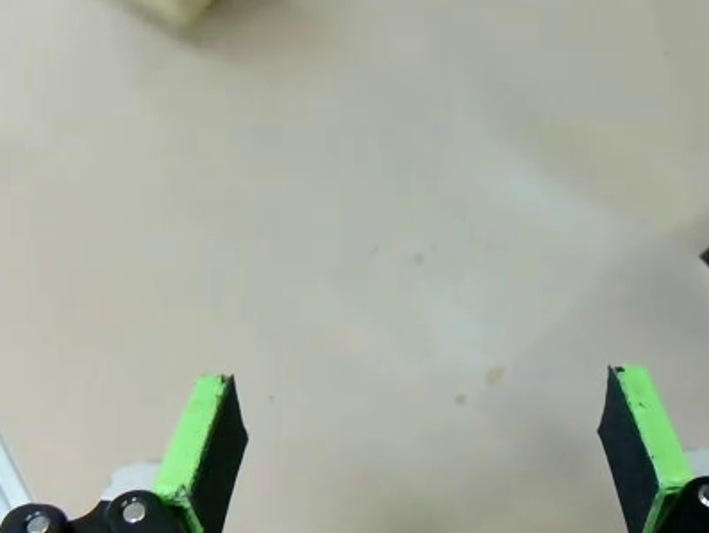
Find the difference in distance from the camera, the spot at pixel (11, 8) versus the spot at pixel (0, 274).
[a] 6.8 cm
[b] 4.6 cm
[a] 6.8 cm
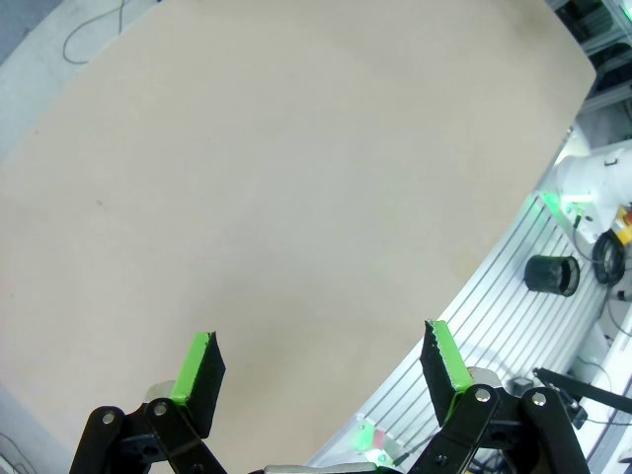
Find the difference in distance from the camera, the spot at pixel (565, 266) versus the spot at pixel (87, 124).
[a] 44.0 cm
[b] 20.7 cm
[c] 30.2 cm
[b] 20.7 cm
